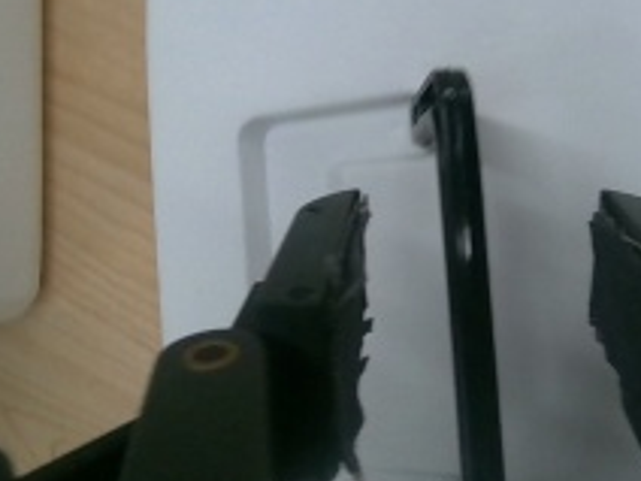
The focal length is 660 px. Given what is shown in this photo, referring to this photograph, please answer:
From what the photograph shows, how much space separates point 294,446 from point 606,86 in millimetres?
107

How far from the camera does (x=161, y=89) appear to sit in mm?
199

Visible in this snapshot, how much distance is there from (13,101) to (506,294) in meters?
0.19

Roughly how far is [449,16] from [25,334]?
0.683ft

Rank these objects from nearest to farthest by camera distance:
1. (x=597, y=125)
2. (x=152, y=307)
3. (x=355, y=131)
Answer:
(x=597, y=125), (x=355, y=131), (x=152, y=307)

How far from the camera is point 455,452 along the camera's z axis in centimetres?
16.1

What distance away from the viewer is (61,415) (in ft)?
0.88

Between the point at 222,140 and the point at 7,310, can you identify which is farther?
the point at 7,310

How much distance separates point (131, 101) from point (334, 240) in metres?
0.17

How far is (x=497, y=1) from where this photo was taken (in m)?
0.15

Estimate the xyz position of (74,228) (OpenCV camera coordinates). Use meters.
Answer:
(-0.089, -0.005, 0.260)

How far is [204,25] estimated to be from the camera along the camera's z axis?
190 millimetres

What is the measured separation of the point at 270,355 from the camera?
79 mm

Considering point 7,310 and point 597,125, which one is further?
point 7,310

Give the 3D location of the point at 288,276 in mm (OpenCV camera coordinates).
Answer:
(-4, 4, 82)

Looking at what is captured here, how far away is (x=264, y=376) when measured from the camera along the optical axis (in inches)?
2.76

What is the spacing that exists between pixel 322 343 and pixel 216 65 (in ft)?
0.43

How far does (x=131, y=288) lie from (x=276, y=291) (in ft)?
0.59

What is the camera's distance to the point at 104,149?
0.821ft

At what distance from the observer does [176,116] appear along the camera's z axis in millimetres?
197

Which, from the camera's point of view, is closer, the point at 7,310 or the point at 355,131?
the point at 355,131

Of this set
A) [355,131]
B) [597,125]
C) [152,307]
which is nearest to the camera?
[597,125]

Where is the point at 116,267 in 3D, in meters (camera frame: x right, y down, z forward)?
(-0.072, 0.009, 0.251)
